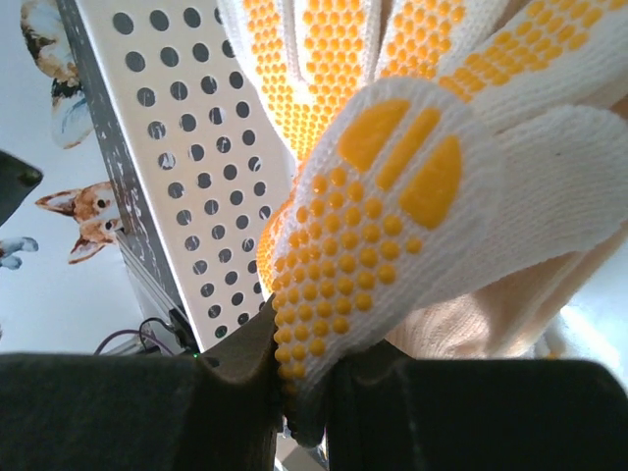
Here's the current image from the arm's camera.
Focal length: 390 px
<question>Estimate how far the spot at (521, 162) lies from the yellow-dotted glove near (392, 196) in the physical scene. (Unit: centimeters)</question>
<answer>Estimated: 2.3 cm.</answer>
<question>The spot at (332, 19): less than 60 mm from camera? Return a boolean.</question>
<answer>False</answer>
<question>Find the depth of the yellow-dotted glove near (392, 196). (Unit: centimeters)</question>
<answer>The depth is 6.4 cm.</answer>
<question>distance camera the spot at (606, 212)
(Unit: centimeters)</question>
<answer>I'd estimate 7.0 cm.</answer>
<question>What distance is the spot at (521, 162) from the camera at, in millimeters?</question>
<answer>I'd estimate 66 mm.</answer>
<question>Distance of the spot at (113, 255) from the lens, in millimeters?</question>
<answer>Its depth is about 739 mm.</answer>
